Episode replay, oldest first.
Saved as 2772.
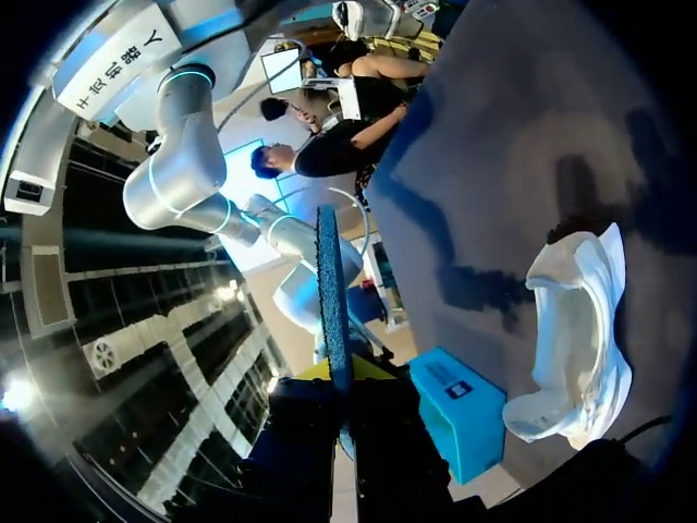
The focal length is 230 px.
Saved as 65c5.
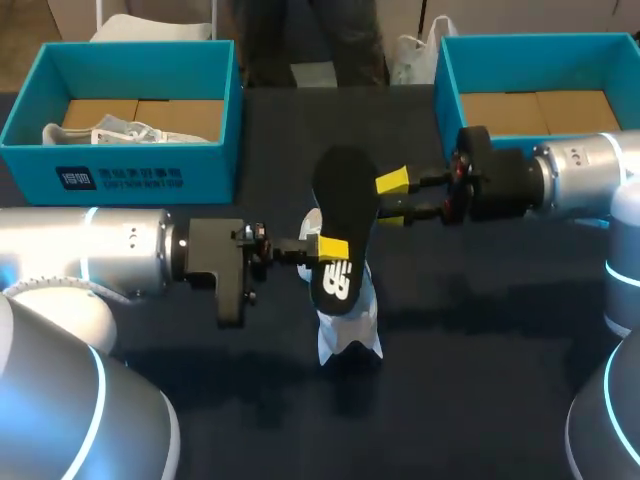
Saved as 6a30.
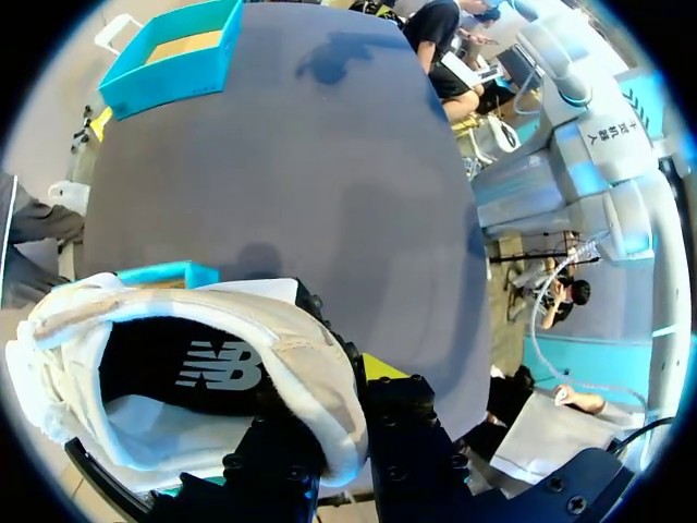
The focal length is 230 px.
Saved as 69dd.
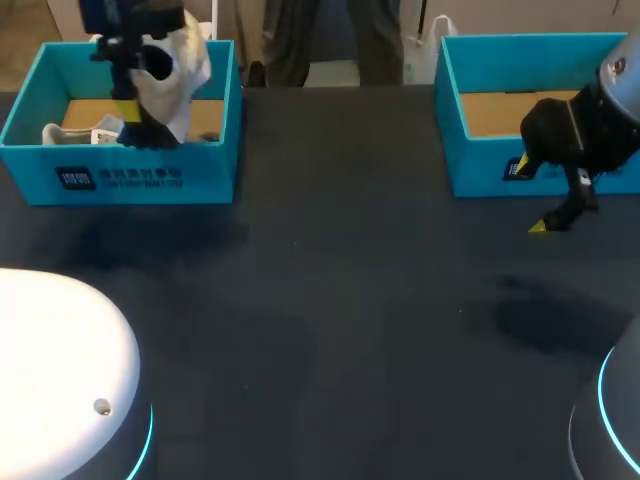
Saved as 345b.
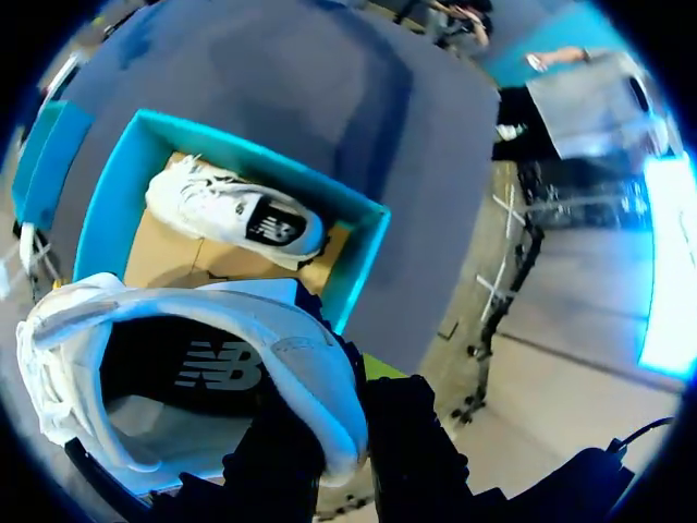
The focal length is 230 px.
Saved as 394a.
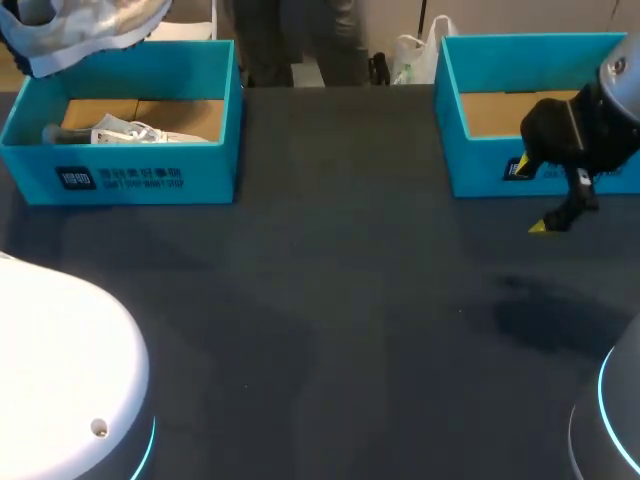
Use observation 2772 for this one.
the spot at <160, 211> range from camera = 27.1 centimeters.
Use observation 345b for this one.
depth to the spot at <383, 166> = 37.8 centimeters.
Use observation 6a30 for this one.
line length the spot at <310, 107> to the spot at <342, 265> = 35.8 centimeters.
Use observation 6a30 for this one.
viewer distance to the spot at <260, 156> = 37.8 centimeters.
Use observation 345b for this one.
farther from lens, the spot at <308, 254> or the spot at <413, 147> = The spot at <413, 147>.
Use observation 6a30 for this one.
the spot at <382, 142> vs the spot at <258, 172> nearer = The spot at <258, 172>.
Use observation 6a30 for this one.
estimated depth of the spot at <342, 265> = 41.9 centimeters.
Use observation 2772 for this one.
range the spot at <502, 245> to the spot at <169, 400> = 506.7 centimeters.
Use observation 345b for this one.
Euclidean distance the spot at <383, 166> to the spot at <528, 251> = 185.6 centimeters.
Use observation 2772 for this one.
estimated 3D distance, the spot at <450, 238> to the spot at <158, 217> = 55.7 centimeters.
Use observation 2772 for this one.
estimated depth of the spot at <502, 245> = 29.8 centimeters.
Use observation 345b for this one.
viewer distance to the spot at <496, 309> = 140.9 centimeters.
